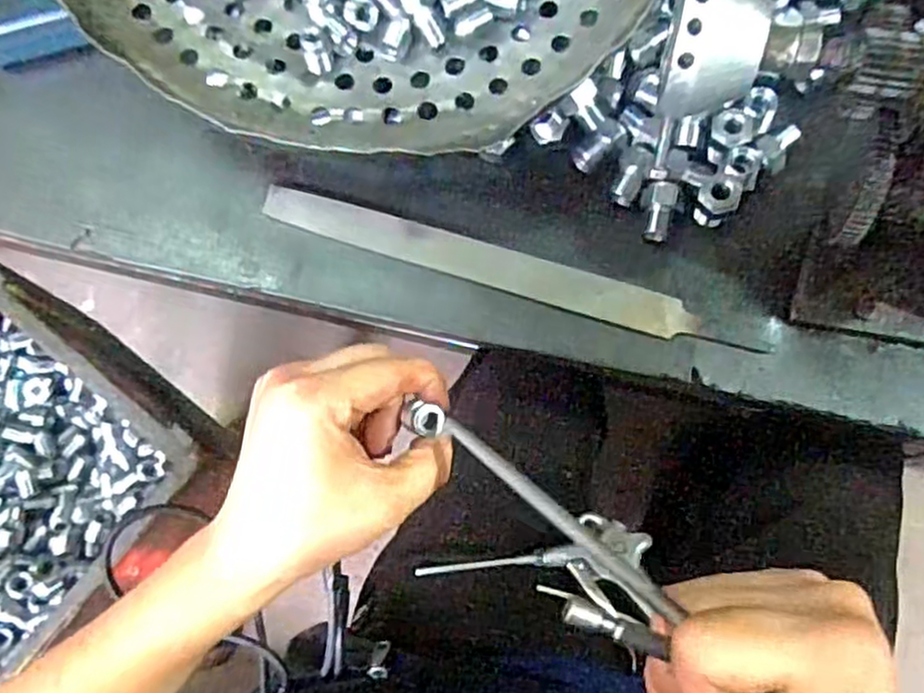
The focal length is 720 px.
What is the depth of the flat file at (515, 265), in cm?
41.7
